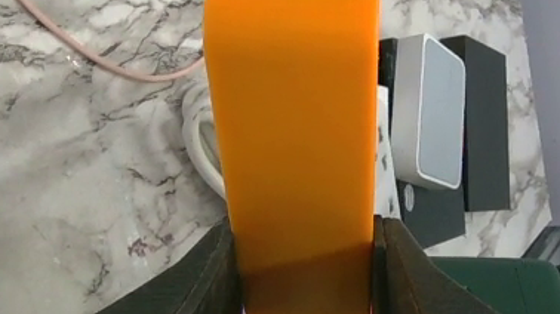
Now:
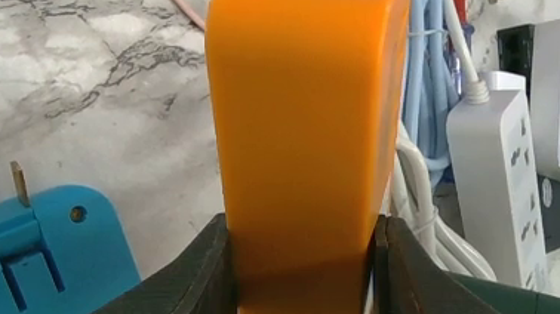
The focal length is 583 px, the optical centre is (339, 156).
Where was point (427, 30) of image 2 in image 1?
hidden
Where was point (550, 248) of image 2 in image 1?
hidden
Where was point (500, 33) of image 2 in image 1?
hidden
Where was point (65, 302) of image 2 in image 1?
out of view
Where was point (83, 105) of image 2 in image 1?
out of view
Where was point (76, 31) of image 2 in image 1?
out of view
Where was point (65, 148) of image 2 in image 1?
out of view
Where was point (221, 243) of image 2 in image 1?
on the gripper
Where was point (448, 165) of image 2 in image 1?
hidden
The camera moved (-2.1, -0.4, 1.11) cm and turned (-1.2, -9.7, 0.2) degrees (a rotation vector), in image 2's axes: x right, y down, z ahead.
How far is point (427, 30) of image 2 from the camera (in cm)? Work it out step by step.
Match in image 1: hidden, so can't triangulate
Estimated depth ≈ 31.7 cm
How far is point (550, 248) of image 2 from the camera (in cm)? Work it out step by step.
Match in image 1: hidden, so can't triangulate
Estimated depth ≈ 40.4 cm
